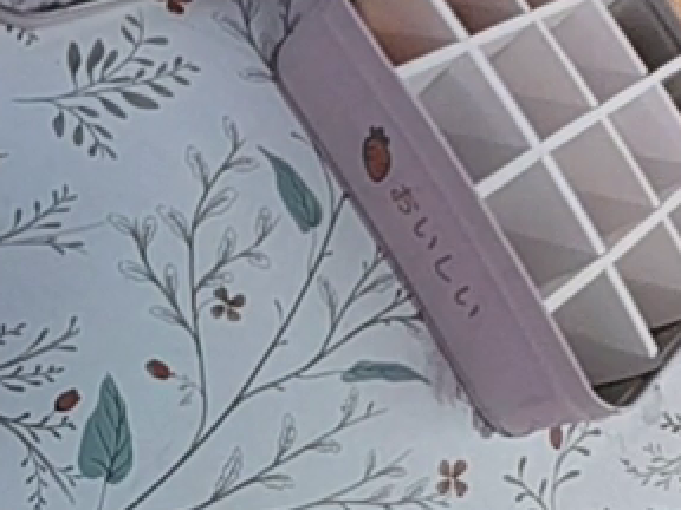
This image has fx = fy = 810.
pixel column 240, row 459 z distance from camera: 9.9 in
camera-to-pixel column 112, row 83 distance: 10.7 in
pixel column 355, row 390 distance from lens: 10.9 in
